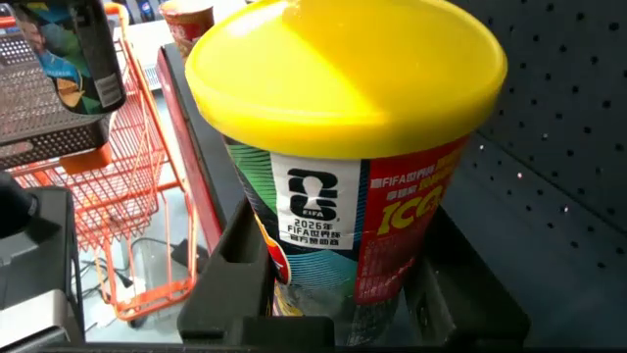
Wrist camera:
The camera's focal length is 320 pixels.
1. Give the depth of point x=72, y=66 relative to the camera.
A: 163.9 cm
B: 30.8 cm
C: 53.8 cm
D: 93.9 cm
B
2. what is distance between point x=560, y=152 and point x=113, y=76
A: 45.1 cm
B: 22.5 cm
A
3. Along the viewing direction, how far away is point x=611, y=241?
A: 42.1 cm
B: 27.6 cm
B
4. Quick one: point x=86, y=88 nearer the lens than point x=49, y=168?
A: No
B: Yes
B
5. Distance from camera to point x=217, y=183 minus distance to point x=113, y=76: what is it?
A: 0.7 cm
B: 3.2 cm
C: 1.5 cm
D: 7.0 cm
D
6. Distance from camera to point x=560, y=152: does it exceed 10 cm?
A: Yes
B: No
A
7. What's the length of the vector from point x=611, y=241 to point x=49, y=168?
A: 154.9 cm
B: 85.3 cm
B
